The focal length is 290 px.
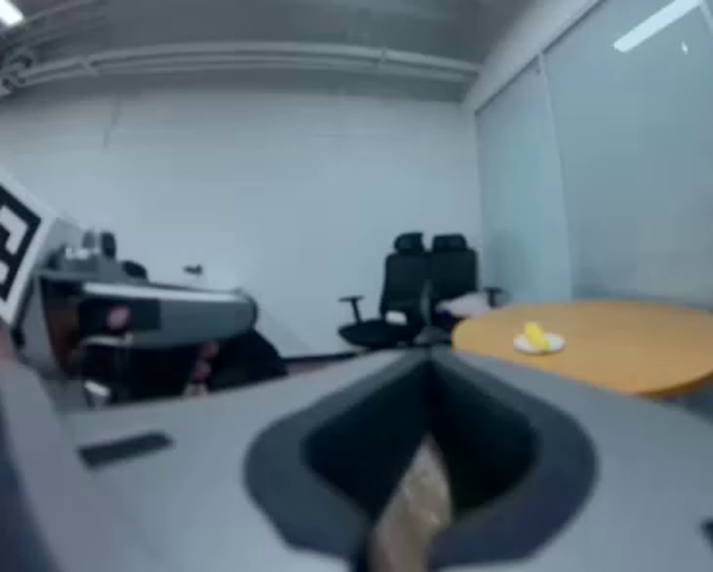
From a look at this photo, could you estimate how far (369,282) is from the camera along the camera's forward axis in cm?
283.9

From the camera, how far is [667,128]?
65.9cm

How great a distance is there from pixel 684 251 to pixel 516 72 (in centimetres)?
177.6

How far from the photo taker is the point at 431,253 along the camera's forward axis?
2.623 meters

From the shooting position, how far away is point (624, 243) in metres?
1.052

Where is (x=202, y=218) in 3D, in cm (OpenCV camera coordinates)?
(-150.0, -58.1, 271.4)

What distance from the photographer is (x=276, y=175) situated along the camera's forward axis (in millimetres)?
2689

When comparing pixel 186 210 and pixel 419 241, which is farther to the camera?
pixel 186 210

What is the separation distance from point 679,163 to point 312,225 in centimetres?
272.6

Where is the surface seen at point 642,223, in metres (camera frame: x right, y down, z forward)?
(1.311, -0.211, 0.926)

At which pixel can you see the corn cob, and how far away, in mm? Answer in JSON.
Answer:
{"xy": [533, 338], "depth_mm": 797}

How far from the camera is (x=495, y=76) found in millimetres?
1906

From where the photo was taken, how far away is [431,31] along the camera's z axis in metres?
2.304

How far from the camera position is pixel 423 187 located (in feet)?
8.919

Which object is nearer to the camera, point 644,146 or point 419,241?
point 644,146

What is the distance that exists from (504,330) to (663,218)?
89.9 centimetres

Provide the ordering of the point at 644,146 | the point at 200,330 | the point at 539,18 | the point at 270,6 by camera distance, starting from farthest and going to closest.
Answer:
the point at 270,6 → the point at 539,18 → the point at 644,146 → the point at 200,330

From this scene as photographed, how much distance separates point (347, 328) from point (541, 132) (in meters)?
2.061
